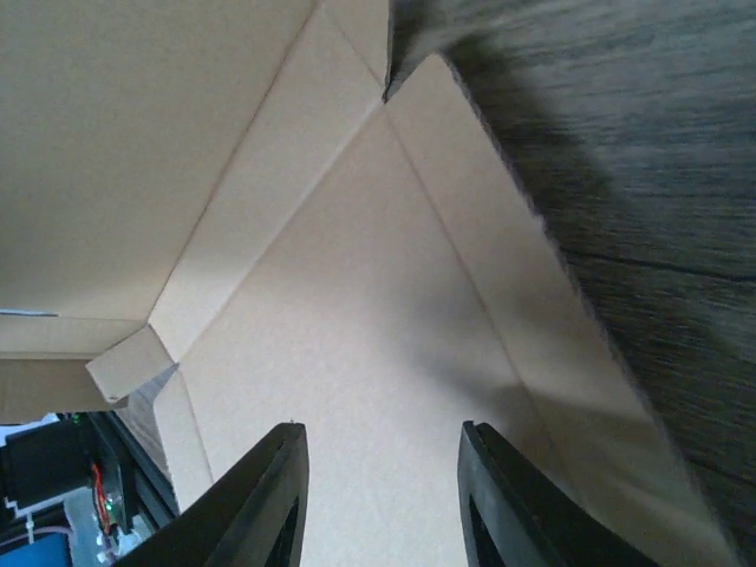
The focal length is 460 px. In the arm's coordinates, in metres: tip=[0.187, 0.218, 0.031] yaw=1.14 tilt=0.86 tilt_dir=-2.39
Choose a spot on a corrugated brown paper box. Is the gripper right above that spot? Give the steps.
Corrugated brown paper box: at (345, 272)
Where the gripper would land: (451, 418)
Offset right in the picture ≈ -0.038 m
Offset up in the picture ≈ 0.032 m
Picture right, in the arm's axes = (cos(yaw), sin(yaw)) = (cos(1.14), sin(1.14)) = (0.418, 0.909)
Picture up, in the arm's axes = (-sin(yaw), cos(yaw)) = (-0.909, 0.418)
Move = offset right × picture right + offset up × picture up = -0.038 × (0.418, 0.909) + 0.032 × (-0.909, 0.418) = (-0.045, -0.021) m
Target = tip + move = (0.187, 0.218) + (-0.045, -0.021) = (0.142, 0.197) m
Length of the move = √((-0.045)² + (-0.021)²) = 0.050 m
Lined up (within 0.02 m)? 0.050 ≥ 0.02, so no
